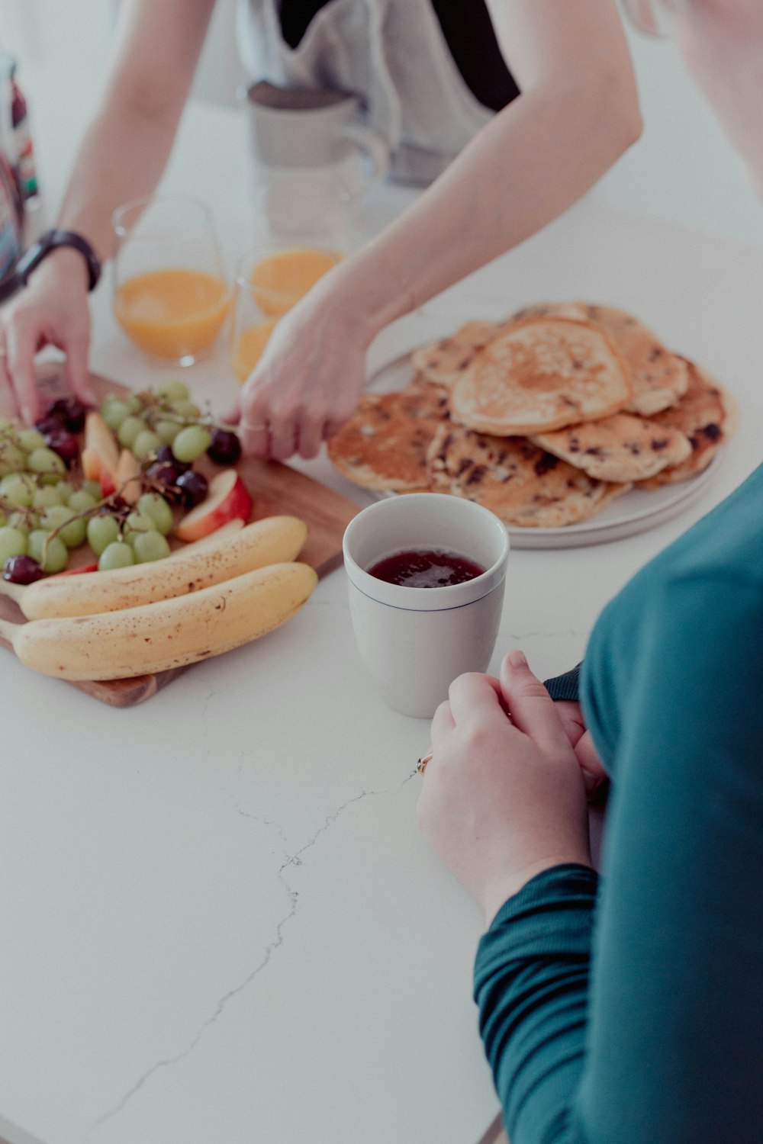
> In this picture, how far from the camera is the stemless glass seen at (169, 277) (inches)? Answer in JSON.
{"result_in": 45.1}
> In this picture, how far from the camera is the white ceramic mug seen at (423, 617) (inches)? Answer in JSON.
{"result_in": 32.6}
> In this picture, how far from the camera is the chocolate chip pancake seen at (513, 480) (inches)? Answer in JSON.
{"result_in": 39.3}
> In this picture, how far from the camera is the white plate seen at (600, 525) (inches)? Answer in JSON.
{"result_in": 38.0}
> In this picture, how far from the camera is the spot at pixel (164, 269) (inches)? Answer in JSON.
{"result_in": 45.0}
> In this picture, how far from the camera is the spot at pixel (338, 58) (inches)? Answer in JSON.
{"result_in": 50.7}
